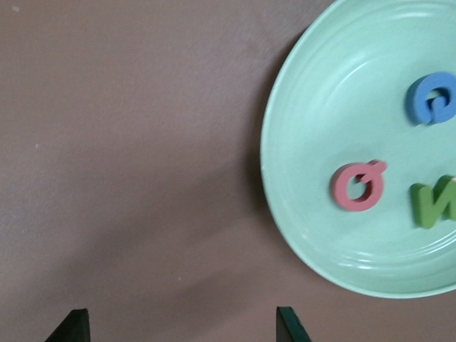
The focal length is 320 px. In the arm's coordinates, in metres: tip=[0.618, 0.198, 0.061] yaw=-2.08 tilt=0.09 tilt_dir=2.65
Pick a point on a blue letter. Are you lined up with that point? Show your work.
Blue letter: pixel (433, 98)
Spot straight below the gripper: (187, 263)
Gap right in the picture ≈ 0.159 m
Gap up in the picture ≈ 0.112 m
Picture right, in the arm's axes = (cos(yaw), sin(yaw)) = (cos(-2.08), sin(-2.08)) = (-0.487, -0.873)
Picture up, in the arm's axes = (-sin(yaw), cos(yaw)) = (0.873, -0.487)
Move = gap right × picture right + gap up × picture up = 0.159 × (-0.487, -0.873) + 0.112 × (0.873, -0.487) = (0.020, -0.193) m
New position = tip + move = (0.618, 0.198) + (0.020, -0.193) = (0.638, 0.005) m
Distance to move = √(0.020² + (-0.193)²) = 0.194 m
Lined up (within 0.02 m)? 0.194 ≥ 0.02, so no
